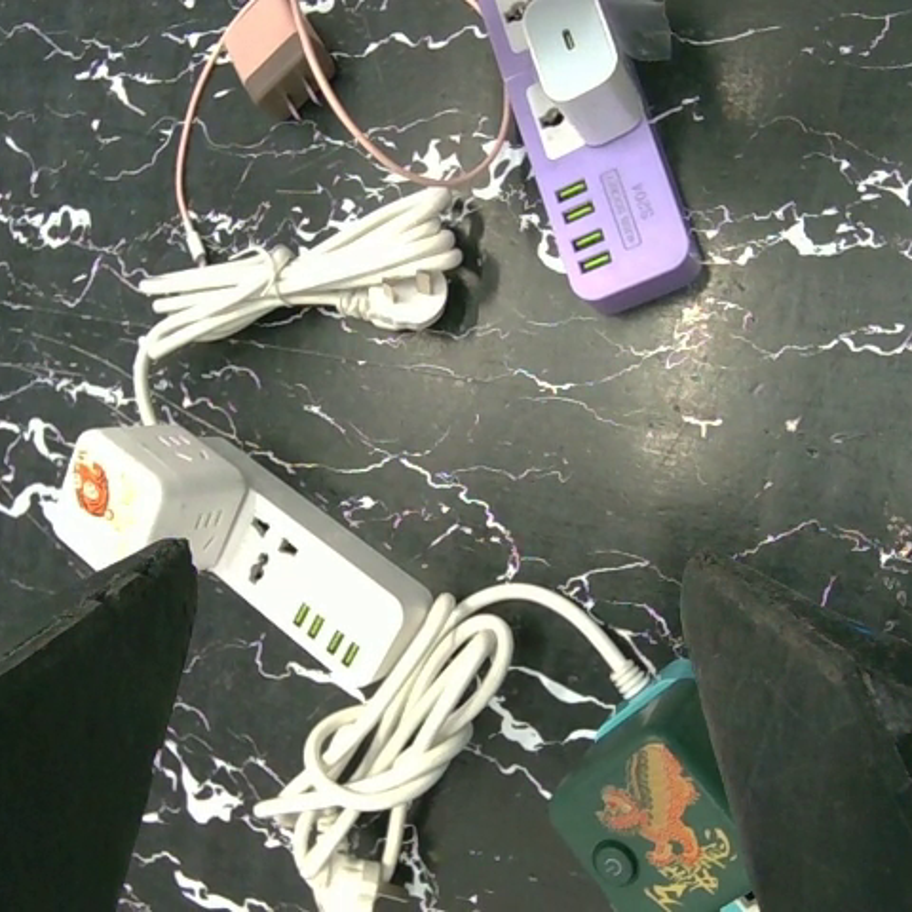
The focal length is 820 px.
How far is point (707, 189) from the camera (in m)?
0.338
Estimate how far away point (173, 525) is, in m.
0.359
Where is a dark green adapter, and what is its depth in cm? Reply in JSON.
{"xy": [645, 825], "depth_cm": 25.9}
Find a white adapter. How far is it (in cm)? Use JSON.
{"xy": [584, 67], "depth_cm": 28.3}
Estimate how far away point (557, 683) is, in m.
0.366
